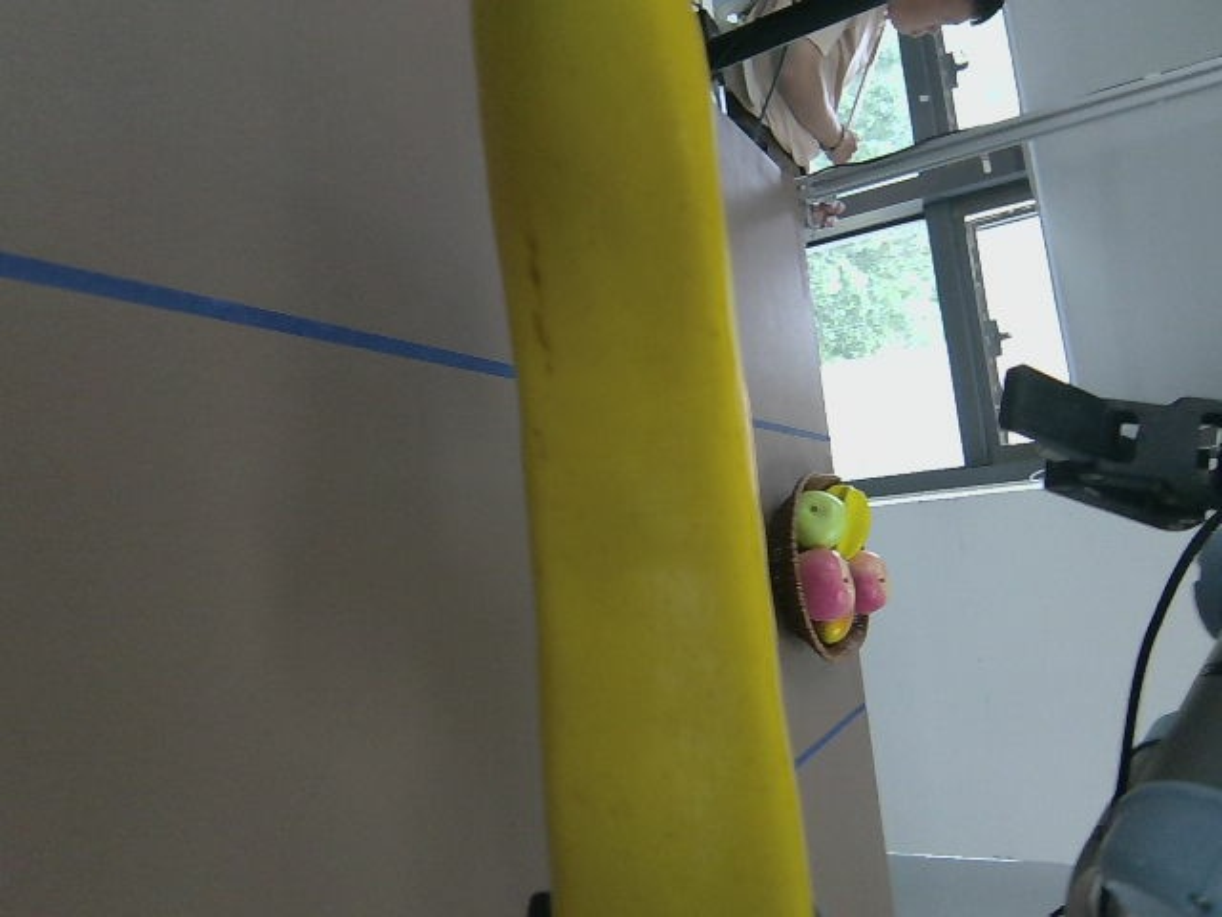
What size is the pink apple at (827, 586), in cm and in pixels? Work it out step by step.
True size ≈ 8.0 cm
Edges: (818, 549), (835, 618)
Apparent size = √((835 − 818)² + (618 − 549)²) = 71 px
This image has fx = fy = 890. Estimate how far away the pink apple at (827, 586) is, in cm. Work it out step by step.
Depth = focal length × true size ÷ apparent size = 890 × 8.0 ÷ 71 = 100.3 cm
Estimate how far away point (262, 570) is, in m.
0.422
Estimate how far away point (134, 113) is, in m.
0.394
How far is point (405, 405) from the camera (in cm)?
52.6
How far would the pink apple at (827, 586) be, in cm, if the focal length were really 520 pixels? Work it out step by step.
Depth = focal length × true size ÷ apparent size = 520 × 8.0 ÷ 71 = 58.6 cm
